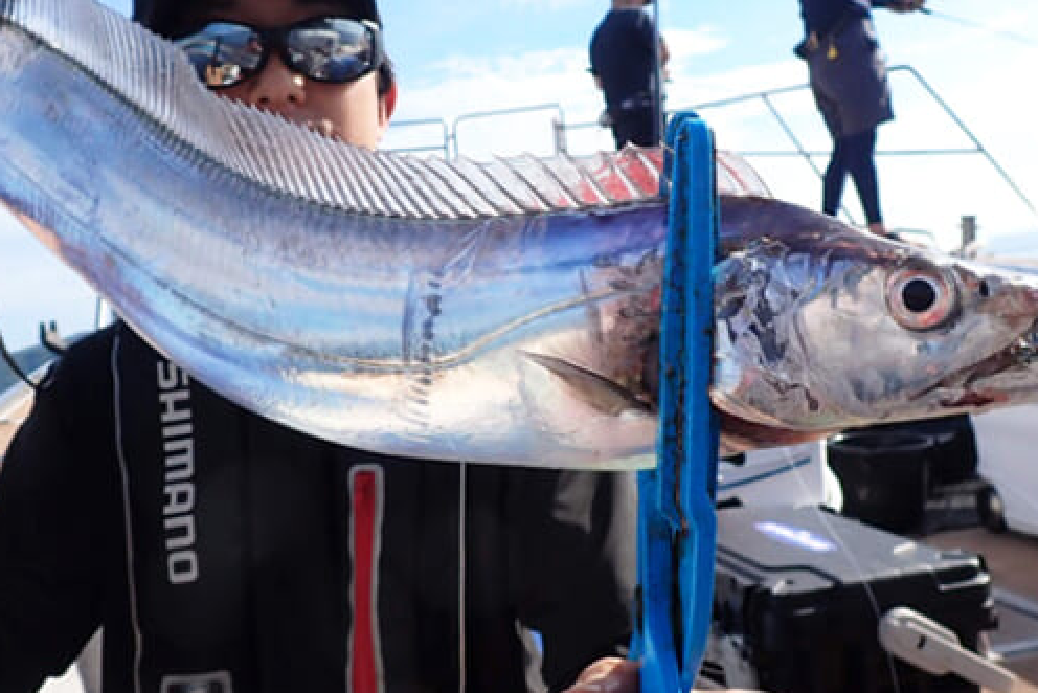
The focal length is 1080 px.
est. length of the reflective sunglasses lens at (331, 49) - 6.1 cm
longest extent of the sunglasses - 13.2 cm
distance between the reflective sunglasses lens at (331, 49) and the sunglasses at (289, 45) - 2.8 cm
